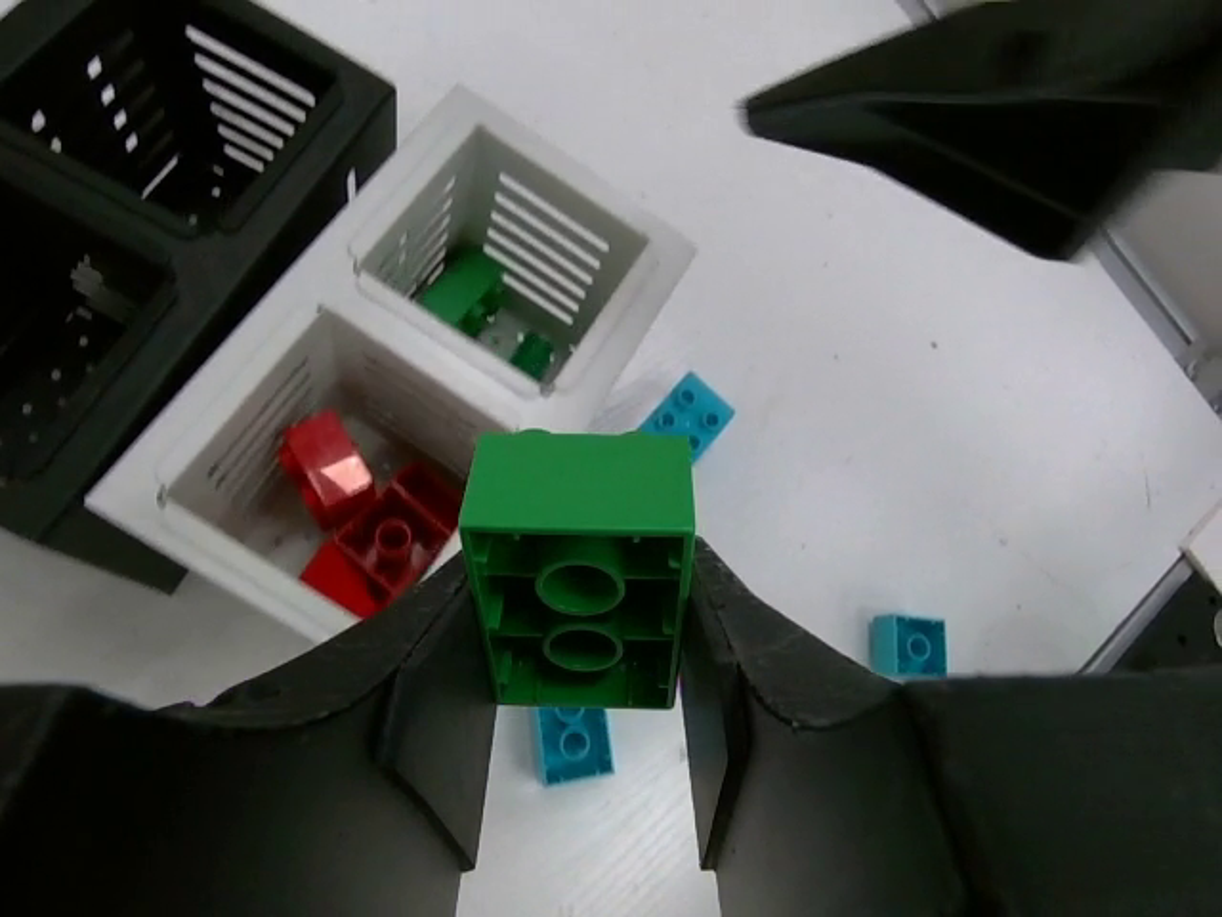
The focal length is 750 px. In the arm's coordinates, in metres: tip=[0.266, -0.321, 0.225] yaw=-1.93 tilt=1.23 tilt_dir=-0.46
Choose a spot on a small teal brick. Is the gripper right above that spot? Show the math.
Small teal brick: at (694, 411)
Going straight down, the gripper lands at: (587, 550)
Gap right in the picture ≈ 0.093 m
Gap up in the picture ≈ 0.111 m
Picture right, in the arm's axes = (cos(yaw), sin(yaw)) = (cos(-1.93), sin(-1.93)) = (-0.352, -0.936)
Picture up, in the arm's axes = (-sin(yaw), cos(yaw)) = (0.936, -0.352)
Move = gap right · picture right + gap up · picture up = 0.093 · (-0.352, -0.936) + 0.111 · (0.936, -0.352) = (0.071, -0.126) m
New position = tip + move = (0.266, -0.321) + (0.071, -0.126) = (0.337, -0.447) m
Length of the move = √(0.071² + (-0.126)²) = 0.145 m
Lined up (within 0.02 m)? 0.145 ≥ 0.02, so no
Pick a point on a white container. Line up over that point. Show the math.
White container: at (337, 339)
Going straight down, the gripper lands at: (587, 550)
Gap right in the picture ≈ -0.065 m
Gap up in the picture ≈ 0.091 m
Picture right, in the arm's axes = (cos(yaw), sin(yaw)) = (cos(-1.93), sin(-1.93)) = (-0.352, -0.936)
Picture up, in the arm's axes = (-sin(yaw), cos(yaw)) = (0.936, -0.352)
Move = gap right · picture right + gap up · picture up = -0.065 · (-0.352, -0.936) + 0.091 · (0.936, -0.352) = (0.108, 0.029) m
New position = tip + move = (0.266, -0.321) + (0.108, 0.029) = (0.374, -0.292) m
Length of the move = √(0.108² + 0.029²) = 0.112 m
Already lined up (within 0.02 m)? 0.112 ≥ 0.02, so no
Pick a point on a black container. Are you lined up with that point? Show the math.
Black container: at (188, 138)
Going straight down, the gripper lands at: (587, 550)
Gap right in the picture ≈ -0.143 m
Gap up in the picture ≈ 0.206 m
Picture right, in the arm's axes = (cos(yaw), sin(yaw)) = (cos(-1.93), sin(-1.93)) = (-0.352, -0.936)
Picture up, in the arm's axes = (-sin(yaw), cos(yaw)) = (0.936, -0.352)
Move = gap right · picture right + gap up · picture up = -0.143 · (-0.352, -0.936) + 0.206 · (0.936, -0.352) = (0.243, 0.061) m
New position = tip + move = (0.266, -0.321) + (0.243, 0.061) = (0.509, -0.260) m
Length of the move = √(0.243² + 0.061²) = 0.251 m
Lined up (within 0.02 m)? 0.251 ≥ 0.02, so no
